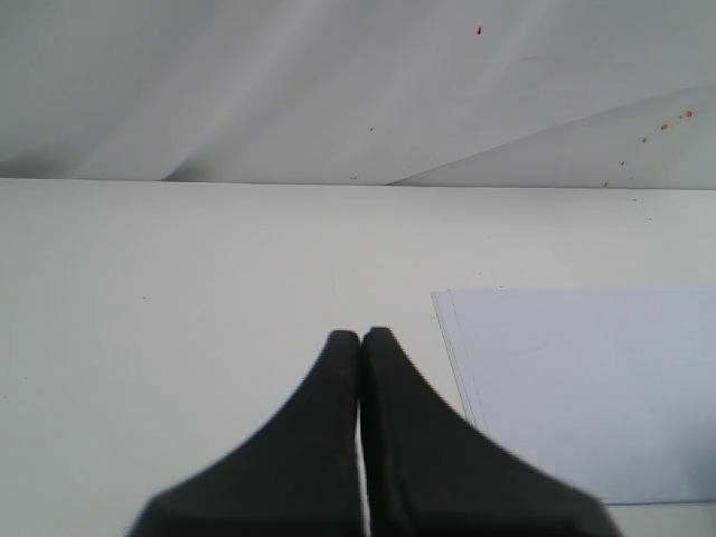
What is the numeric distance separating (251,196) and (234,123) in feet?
0.313

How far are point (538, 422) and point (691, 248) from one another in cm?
33.1

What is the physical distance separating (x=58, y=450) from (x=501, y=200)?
52.3 cm

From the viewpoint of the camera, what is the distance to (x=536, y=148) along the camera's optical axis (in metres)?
0.708

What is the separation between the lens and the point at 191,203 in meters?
0.670

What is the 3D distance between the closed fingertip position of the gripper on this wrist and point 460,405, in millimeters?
287

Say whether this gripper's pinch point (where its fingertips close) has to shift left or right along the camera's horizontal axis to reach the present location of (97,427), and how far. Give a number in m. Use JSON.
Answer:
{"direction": "left", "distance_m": 0.172}

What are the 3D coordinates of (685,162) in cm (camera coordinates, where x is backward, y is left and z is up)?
(-71.5, -42.3, 10.4)

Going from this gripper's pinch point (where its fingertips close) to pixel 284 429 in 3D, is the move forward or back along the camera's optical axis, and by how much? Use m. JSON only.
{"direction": "back", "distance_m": 0.044}

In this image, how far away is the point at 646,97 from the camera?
0.662m

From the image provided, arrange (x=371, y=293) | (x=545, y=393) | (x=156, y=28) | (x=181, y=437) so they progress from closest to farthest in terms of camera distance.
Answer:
1. (x=181, y=437)
2. (x=545, y=393)
3. (x=371, y=293)
4. (x=156, y=28)

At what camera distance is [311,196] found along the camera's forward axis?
688mm

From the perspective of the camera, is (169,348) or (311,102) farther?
(311,102)

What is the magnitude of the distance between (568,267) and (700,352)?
13.8 cm

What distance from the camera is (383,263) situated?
0.546 metres

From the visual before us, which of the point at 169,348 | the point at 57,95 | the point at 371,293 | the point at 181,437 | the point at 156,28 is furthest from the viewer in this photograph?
the point at 57,95

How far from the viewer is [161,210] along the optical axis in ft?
2.126

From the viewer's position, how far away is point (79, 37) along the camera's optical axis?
634 mm

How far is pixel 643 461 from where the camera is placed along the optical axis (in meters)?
0.349

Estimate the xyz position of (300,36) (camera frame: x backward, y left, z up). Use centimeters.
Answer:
(-62.7, 6.3, 23.5)

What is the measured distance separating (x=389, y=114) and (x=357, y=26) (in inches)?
4.44

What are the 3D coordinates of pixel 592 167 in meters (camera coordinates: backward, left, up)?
(-0.724, -0.309, 0.100)

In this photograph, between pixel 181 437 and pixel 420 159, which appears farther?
pixel 420 159

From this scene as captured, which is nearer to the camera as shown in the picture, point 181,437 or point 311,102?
point 181,437

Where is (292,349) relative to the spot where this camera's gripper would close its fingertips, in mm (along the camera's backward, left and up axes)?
(-315, 52, -52)

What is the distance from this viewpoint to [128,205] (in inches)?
26.04

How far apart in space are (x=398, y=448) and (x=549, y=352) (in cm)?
39.5
